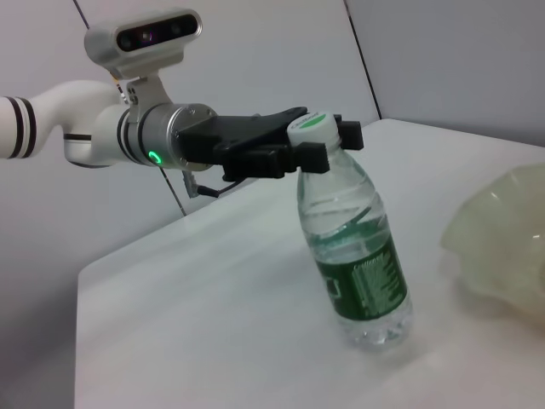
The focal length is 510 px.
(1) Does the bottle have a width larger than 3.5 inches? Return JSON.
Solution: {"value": false}
